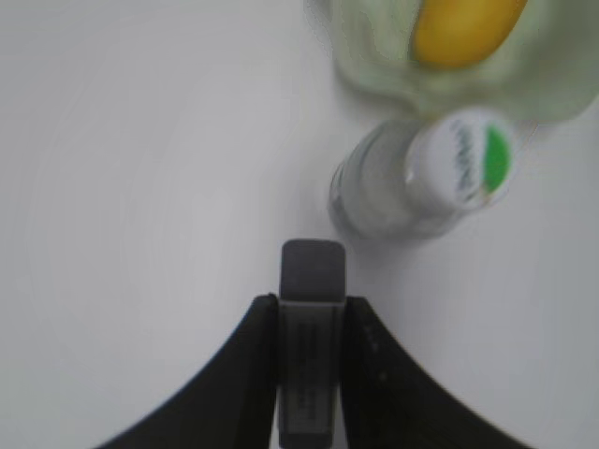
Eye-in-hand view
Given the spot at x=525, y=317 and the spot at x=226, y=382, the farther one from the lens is the spot at x=525, y=317.
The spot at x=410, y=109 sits 30.9 cm from the camera.
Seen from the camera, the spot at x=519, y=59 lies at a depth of 30.9 cm.
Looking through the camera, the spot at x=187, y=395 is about 7.5 cm away.
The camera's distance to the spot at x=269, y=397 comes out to 10.2 cm.
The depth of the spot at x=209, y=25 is 30.6 cm.
